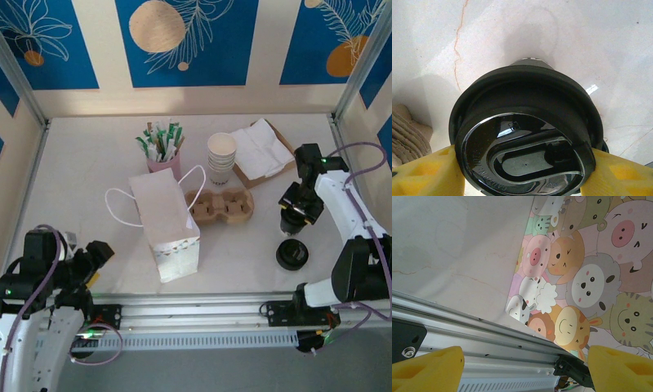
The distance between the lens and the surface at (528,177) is 8.8 centimeters.
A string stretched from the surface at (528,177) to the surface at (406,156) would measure 13.2 centimeters.
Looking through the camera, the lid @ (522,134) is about 7.9 centimeters away.
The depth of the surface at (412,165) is 7.0 centimeters.
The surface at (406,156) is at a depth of 15.2 centimeters.
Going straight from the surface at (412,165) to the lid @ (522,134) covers 5.1 centimeters.
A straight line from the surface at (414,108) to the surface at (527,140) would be 19.9 centimeters long.
